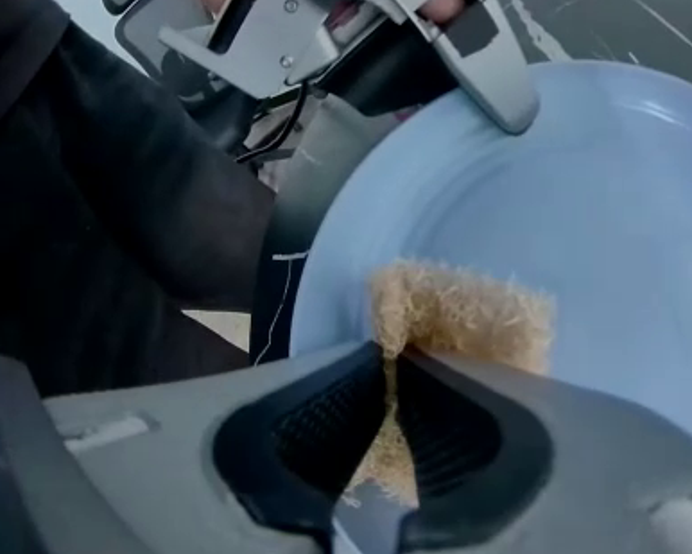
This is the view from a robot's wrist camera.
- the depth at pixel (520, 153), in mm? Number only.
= 113
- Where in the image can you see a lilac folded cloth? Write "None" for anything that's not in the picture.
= None
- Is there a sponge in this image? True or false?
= true
